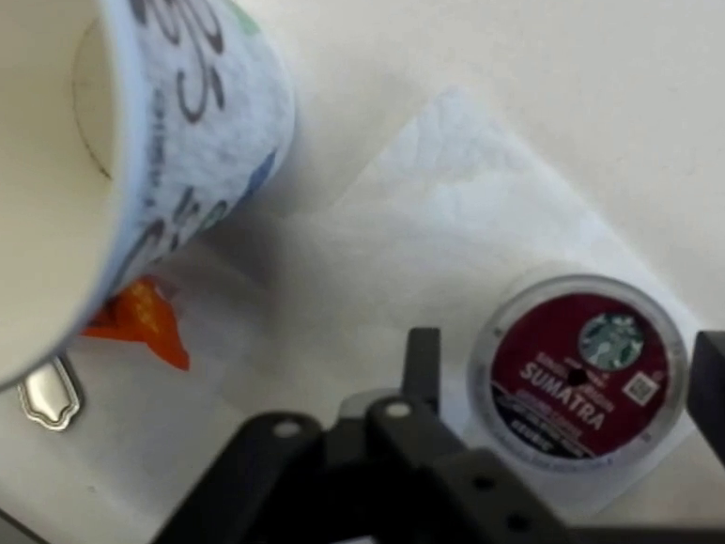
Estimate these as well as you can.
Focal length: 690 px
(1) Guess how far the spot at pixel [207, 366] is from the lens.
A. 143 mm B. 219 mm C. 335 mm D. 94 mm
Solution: B
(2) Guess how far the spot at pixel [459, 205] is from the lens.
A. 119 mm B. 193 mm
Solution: B
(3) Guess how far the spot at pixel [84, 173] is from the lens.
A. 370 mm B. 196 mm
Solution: B
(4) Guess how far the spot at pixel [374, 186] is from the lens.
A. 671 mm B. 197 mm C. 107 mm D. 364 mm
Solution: B
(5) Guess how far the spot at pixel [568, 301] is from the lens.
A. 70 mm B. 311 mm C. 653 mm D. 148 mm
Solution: D
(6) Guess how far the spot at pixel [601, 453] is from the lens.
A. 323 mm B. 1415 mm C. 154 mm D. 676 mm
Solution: C
